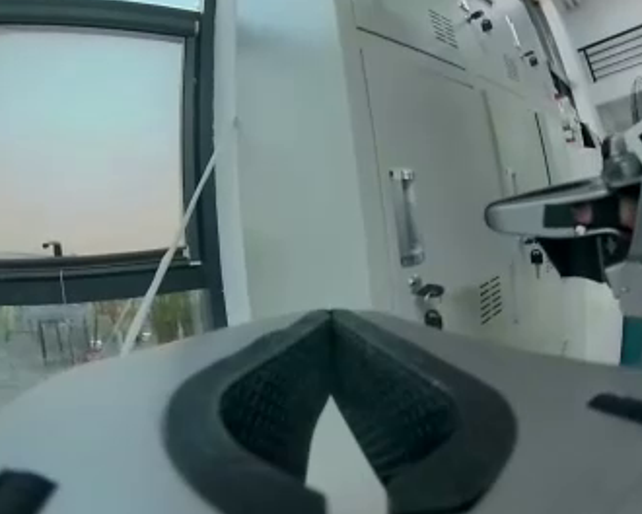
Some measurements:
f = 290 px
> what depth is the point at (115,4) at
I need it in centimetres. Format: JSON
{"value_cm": 60.0}
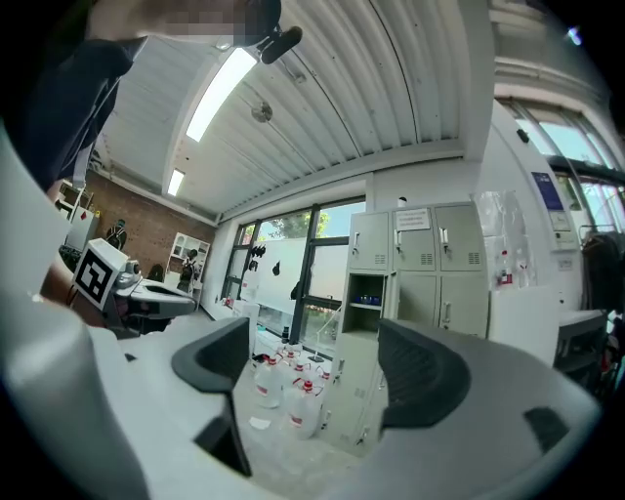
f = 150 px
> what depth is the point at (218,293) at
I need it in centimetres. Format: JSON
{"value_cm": 327.8}
